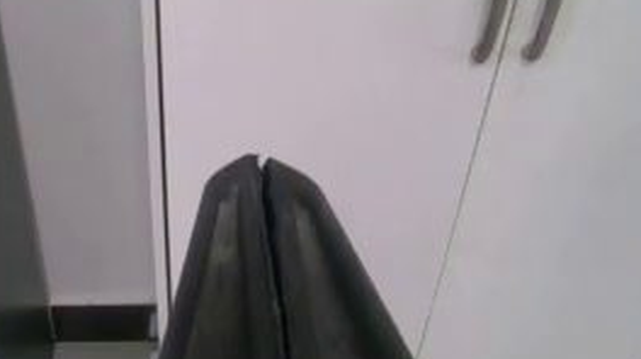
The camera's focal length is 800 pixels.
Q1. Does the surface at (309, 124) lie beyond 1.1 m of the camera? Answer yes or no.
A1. no

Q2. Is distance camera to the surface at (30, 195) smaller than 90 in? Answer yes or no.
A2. yes

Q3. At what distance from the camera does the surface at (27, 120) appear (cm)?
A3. approx. 89.1 cm

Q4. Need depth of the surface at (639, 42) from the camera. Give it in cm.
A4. approx. 61.0 cm

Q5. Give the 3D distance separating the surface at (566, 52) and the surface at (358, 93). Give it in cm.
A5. approx. 15.0 cm

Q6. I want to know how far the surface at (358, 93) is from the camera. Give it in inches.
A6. approx. 23.6 in

